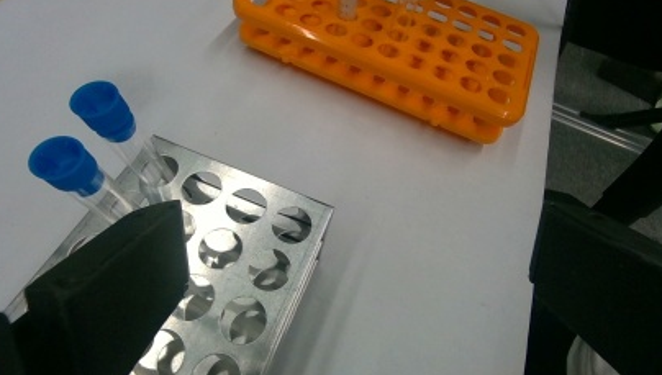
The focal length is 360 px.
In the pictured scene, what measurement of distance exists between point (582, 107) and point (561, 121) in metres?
0.135

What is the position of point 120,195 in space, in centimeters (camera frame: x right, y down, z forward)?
(-8.7, 0.3, 14.4)

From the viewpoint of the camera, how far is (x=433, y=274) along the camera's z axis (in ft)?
0.795

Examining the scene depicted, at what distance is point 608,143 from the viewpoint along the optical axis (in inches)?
48.89

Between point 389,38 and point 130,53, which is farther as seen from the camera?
point 130,53

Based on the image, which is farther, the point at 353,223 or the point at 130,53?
the point at 130,53

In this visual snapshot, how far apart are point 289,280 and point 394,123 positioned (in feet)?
0.628

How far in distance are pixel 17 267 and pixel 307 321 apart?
177mm

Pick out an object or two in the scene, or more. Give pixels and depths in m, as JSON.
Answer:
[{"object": "metal rack", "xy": [249, 262], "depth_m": 0.155}]

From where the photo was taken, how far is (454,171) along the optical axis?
28.8cm

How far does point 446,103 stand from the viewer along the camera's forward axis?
271 mm

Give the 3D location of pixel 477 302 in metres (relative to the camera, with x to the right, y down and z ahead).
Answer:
(0.097, 0.076, 0.237)

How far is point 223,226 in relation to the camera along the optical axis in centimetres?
16.1

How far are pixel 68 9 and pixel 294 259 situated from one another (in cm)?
34.0

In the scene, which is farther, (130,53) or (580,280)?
(130,53)

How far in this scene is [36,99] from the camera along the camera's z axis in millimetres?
269

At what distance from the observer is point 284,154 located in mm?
274

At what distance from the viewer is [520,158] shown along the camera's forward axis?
304 mm
